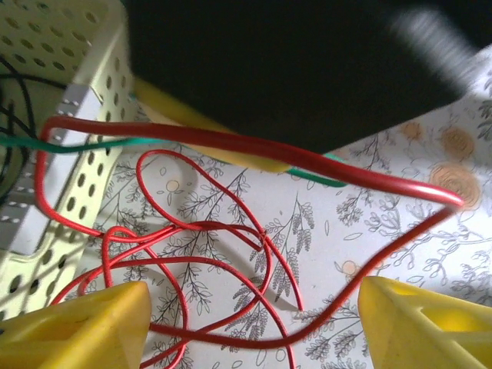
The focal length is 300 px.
wrist cam up-down from the gripper axis to the pale perforated plastic basket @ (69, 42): 71mm up
jaw tips to the pale perforated plastic basket forward along the gripper's axis: 149mm
